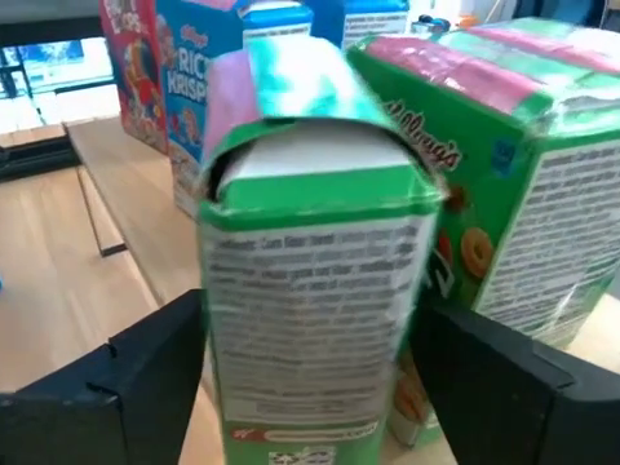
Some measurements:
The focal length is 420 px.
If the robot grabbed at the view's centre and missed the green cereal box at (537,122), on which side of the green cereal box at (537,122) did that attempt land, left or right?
left
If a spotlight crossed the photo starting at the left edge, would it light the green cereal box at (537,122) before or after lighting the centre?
after
